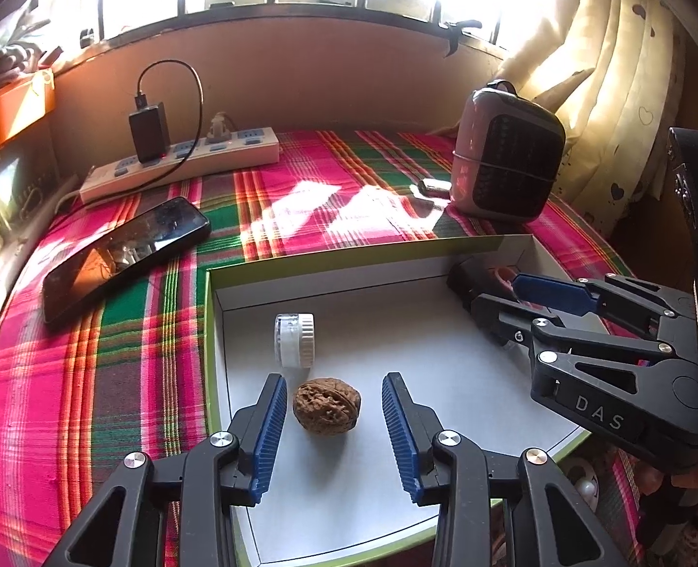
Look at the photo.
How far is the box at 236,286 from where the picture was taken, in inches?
Approximately 6.3 in
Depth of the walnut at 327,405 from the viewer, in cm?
Approximately 11.5 cm
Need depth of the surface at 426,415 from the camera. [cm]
Approximately 8.9 cm
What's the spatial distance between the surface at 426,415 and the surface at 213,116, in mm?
Approximately 490 mm
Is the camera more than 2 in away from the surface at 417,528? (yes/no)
Yes
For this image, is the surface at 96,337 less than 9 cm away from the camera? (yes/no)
No
